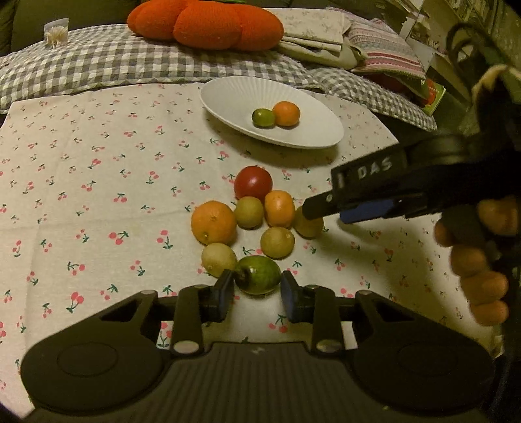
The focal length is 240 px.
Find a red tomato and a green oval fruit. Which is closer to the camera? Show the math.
Red tomato: pixel (254, 181), depth ≈ 22.3 cm
Green oval fruit: pixel (263, 118), depth ≈ 31.8 cm
Compare the depths: 22.3 < 31.8
Closer to the camera: red tomato
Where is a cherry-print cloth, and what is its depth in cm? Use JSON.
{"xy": [105, 175], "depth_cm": 21.6}
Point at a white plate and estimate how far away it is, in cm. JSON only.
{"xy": [230, 99], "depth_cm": 33.4}
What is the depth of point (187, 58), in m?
0.371
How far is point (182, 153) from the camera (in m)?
0.259
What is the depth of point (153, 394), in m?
0.040
